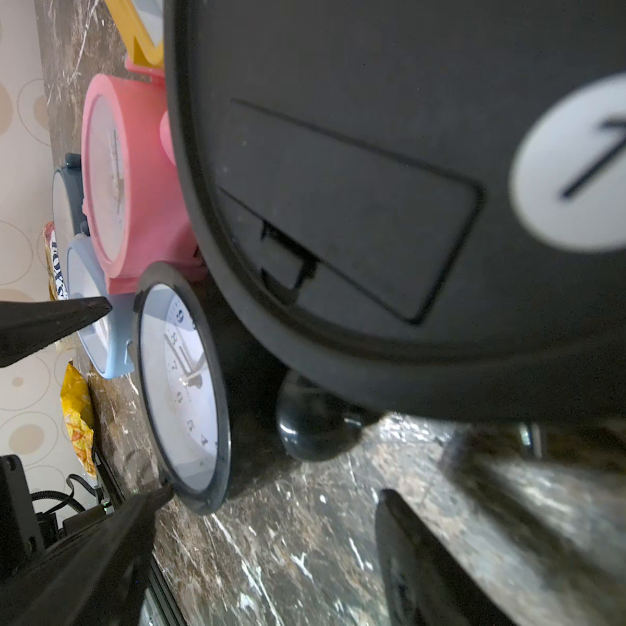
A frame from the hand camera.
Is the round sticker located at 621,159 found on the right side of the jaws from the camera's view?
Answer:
Yes
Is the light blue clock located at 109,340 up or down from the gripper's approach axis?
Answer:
Down
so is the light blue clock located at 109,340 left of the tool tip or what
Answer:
Yes
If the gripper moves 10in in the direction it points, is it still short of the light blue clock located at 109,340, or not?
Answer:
No
